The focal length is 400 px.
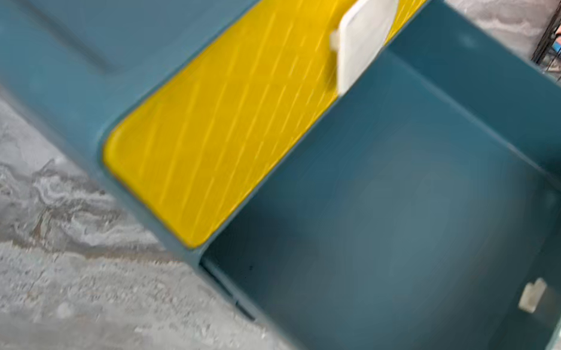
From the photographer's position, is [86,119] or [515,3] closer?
[86,119]

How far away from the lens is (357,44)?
0.149 metres

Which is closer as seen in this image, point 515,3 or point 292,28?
point 292,28

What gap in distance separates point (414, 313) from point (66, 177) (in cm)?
27.8

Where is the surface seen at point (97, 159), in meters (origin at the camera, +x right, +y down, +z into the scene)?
(-0.036, -0.003, 0.092)

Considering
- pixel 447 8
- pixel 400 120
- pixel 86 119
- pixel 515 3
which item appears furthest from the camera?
pixel 515 3

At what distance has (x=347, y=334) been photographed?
0.212m

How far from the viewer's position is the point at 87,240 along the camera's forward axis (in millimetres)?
323

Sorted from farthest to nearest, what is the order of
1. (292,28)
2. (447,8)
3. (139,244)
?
(139,244)
(447,8)
(292,28)

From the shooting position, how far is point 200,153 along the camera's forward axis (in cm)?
11.7

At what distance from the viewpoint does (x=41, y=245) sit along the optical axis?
12.81 inches

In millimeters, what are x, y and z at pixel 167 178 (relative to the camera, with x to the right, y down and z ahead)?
(-27, 1, 112)

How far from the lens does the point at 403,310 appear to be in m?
0.213

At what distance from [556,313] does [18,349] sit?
319mm

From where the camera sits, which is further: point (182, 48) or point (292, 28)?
point (292, 28)

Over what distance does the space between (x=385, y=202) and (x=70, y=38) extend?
0.592 ft

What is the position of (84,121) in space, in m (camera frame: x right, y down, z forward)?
(-0.037, -0.010, 0.090)

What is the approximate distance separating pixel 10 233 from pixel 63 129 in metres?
0.282

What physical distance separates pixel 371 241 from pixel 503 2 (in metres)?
0.315

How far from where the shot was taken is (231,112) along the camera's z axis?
0.119m

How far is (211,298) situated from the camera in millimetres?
294

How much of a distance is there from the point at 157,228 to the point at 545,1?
44.6 centimetres

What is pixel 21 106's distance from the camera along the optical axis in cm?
10.2
